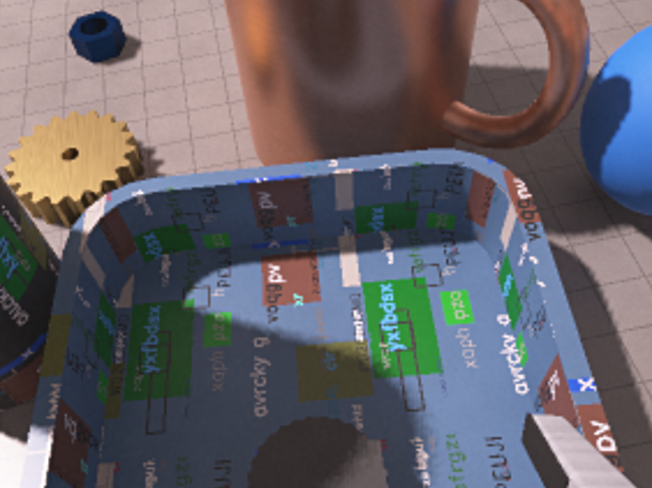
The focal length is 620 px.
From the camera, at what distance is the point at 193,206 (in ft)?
0.61

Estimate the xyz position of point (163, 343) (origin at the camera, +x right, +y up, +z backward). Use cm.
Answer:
(-4.9, -3.0, -18.1)

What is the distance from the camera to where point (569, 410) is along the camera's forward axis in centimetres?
13.6

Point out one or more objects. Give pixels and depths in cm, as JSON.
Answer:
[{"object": "gear", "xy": [72, 165], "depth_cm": 21.8}, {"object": "nut", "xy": [102, 42], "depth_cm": 26.8}]

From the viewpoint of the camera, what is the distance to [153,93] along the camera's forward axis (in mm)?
259

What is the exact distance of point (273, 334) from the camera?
181 mm

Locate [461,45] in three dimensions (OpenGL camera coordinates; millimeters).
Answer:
(39, 56, -189)

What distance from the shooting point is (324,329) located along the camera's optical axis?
18.1 centimetres

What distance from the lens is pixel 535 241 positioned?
162 mm

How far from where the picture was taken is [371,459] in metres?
0.14

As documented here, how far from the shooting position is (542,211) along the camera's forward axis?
20.8 cm
